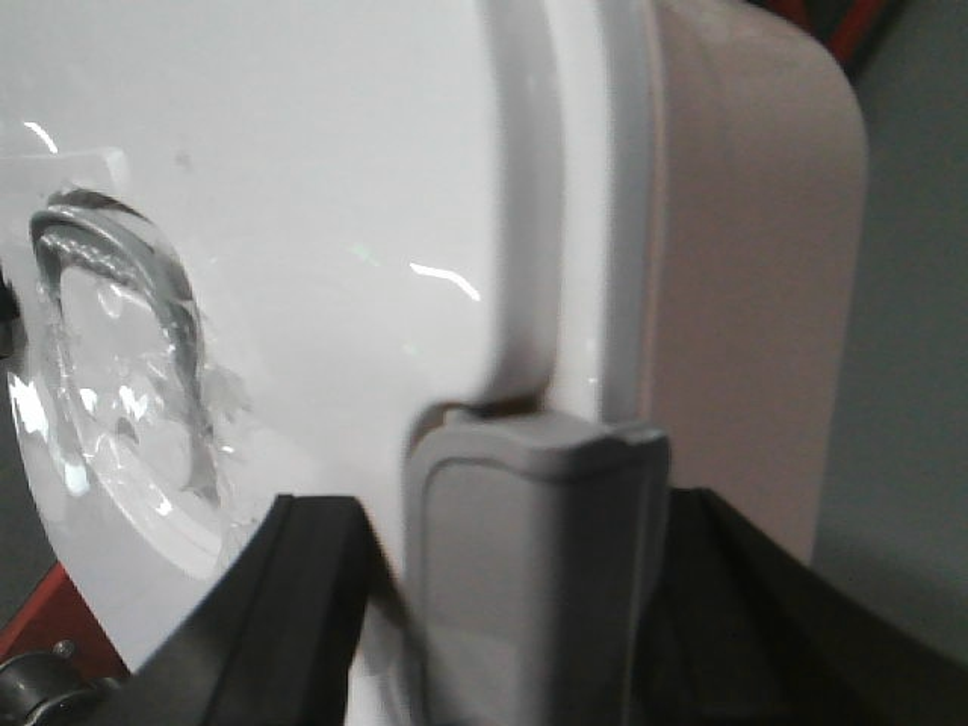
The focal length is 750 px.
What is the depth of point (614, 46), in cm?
8.7
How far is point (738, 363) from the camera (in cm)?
11.4
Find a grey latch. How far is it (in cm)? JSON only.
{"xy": [536, 510], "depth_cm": 7.8}
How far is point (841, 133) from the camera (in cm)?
12.4
